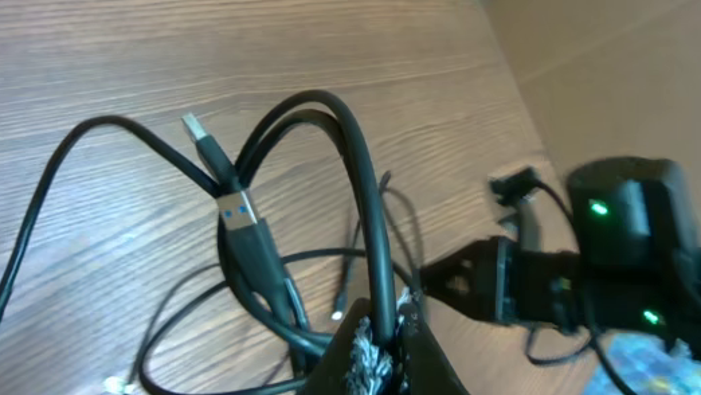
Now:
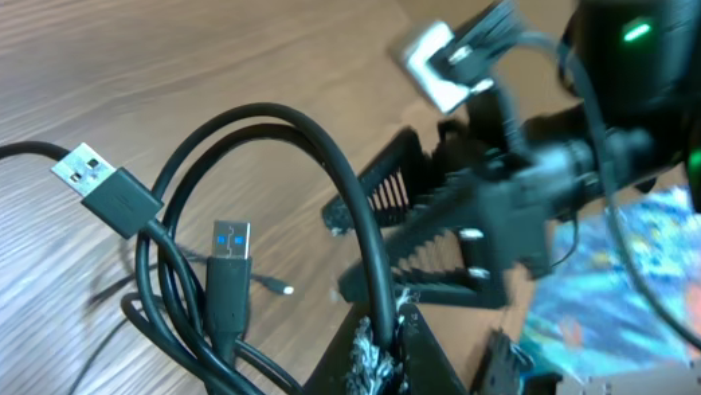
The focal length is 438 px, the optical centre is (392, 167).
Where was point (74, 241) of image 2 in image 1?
[174, 212]
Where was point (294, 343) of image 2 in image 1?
hidden
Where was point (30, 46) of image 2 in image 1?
[190, 33]
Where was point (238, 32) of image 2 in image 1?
[360, 61]
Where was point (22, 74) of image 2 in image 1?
[177, 55]
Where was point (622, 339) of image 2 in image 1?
out of view
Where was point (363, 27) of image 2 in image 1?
[472, 82]
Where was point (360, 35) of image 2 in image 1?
[468, 89]
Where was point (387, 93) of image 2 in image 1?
[480, 150]
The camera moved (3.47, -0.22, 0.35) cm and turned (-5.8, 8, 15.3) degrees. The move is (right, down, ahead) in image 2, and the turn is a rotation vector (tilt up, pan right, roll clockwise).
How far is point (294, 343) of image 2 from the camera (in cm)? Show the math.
Same point in image 1: hidden, so can't triangulate
Depth by eye: about 49.9 cm
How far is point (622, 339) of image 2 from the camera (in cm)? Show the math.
Same point in image 1: out of view, so can't triangulate
Depth by eye: about 113.3 cm
